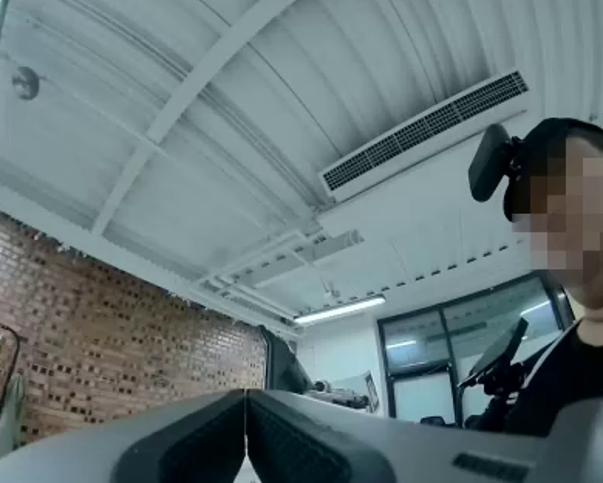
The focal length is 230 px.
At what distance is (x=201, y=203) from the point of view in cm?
193.4

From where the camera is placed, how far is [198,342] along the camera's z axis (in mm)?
2315

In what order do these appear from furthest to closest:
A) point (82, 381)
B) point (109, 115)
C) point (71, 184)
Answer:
point (71, 184) → point (82, 381) → point (109, 115)

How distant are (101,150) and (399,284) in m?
3.755

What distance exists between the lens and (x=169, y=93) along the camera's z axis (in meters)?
1.216

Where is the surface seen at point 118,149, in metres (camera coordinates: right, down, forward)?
(-1.335, -0.762, 1.396)

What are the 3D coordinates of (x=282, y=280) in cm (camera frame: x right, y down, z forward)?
(-24.3, 51.5, 304.1)

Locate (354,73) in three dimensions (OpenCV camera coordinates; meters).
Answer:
(0.360, -1.009, 1.321)

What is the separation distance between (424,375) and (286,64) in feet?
12.681

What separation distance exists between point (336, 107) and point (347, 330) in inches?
123.63

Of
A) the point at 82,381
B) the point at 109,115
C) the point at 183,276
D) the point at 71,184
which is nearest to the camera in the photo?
the point at 109,115

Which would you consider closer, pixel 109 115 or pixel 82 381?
pixel 109 115

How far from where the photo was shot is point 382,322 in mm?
3647

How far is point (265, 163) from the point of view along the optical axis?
5.666 feet

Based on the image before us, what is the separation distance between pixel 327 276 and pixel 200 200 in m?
1.639

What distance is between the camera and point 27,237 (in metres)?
1.160

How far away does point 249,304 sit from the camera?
319.7cm

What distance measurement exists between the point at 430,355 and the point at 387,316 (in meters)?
0.870

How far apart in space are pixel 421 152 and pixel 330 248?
4.128 feet

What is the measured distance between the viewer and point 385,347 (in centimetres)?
342.4

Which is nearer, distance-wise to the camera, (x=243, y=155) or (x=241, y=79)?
(x=241, y=79)

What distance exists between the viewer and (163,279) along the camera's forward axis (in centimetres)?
224.6

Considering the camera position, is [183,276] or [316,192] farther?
[183,276]
